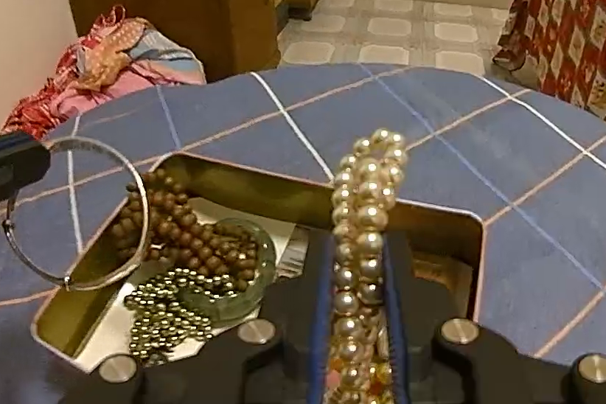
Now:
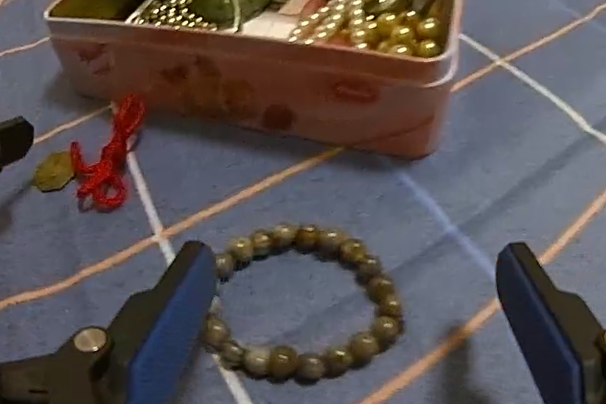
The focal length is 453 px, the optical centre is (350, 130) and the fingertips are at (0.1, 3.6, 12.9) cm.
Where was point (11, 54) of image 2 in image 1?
[6, 305]
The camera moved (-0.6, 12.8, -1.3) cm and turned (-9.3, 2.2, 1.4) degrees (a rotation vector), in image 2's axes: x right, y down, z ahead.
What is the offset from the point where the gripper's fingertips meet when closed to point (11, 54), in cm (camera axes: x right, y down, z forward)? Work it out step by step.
Same point in image 1: (6, 305)
Lens distortion: too large to triangulate
Estimated depth ≈ 22.7 cm
Right of the camera ≈ -21.8 cm
Down from the camera ≈ -4.9 cm
Offset = (right, down, depth) - fingertips = (-21.8, -4.9, 22.7) - (0.1, 3.6, 12.9) = (-21.9, -8.5, 9.8) cm
Between the fingers? no
